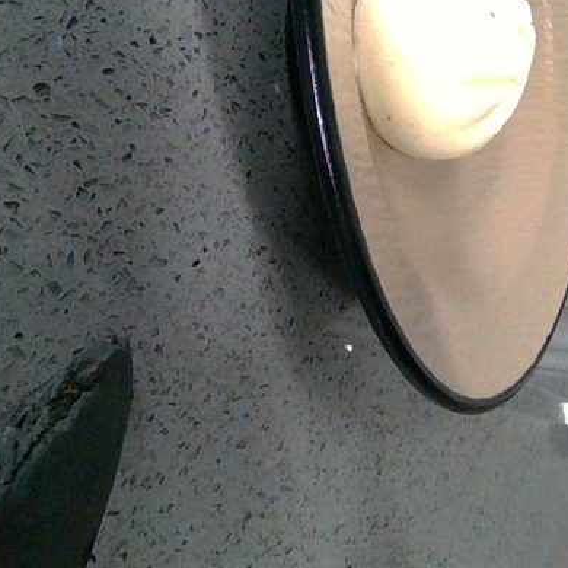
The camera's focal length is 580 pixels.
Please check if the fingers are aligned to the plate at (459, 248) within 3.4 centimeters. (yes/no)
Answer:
No
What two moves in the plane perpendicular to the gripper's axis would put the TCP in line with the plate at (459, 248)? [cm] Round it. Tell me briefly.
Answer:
Move 4 centimeters to the right and 4 centimeters down.
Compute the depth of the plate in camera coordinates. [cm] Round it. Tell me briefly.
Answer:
The plate sits about 20 centimeters away.
